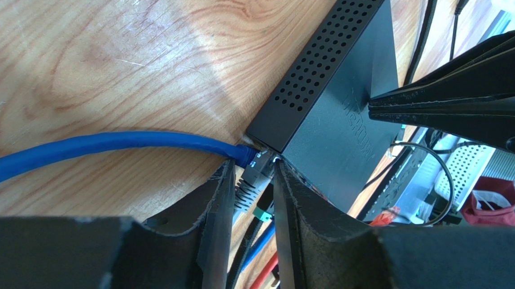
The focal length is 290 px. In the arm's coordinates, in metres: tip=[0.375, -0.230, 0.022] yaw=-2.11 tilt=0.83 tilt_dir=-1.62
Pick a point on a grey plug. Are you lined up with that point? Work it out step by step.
Grey plug: pixel (246, 191)
Where the gripper would land if it went straight down: (254, 167)
Error right in the image ≈ -0.007 m
Error up in the image ≈ -0.009 m
Image right, in the arm's axes = (cos(yaw), sin(yaw)) = (cos(-2.11), sin(-2.11)) = (-0.513, -0.858)
Image up, in the arm's axes = (-sin(yaw), cos(yaw)) = (0.858, -0.513)
Move = error right * image right + error up * image up = -0.007 * (-0.513, -0.858) + (-0.009) * (0.858, -0.513) = (-0.004, 0.011) m
Goal = tip + move = (0.375, -0.230) + (-0.004, 0.011) = (0.371, -0.219) m
Length of the move = sqrt((-0.004)^2 + 0.011^2) = 0.012 m
Lined up (within 0.02 m)? 0.012 < 0.02, so yes
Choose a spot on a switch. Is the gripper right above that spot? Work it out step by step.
Switch: pixel (342, 101)
Where the gripper would land if it went straight down: (254, 167)
Error right in the image ≈ 0.053 m
Error up in the image ≈ 0.026 m
Image right, in the arm's axes = (cos(yaw), sin(yaw)) = (cos(-2.11), sin(-2.11)) = (-0.513, -0.858)
Image up, in the arm's axes = (-sin(yaw), cos(yaw)) = (0.858, -0.513)
Move = error right * image right + error up * image up = 0.053 * (-0.513, -0.858) + 0.026 * (0.858, -0.513) = (-0.005, -0.059) m
Goal = tip + move = (0.375, -0.230) + (-0.005, -0.059) = (0.370, -0.289) m
Length of the move = sqrt((-0.005)^2 + (-0.059)^2) = 0.059 m
Lined up (within 0.02 m)? 0.059 >= 0.02, so no
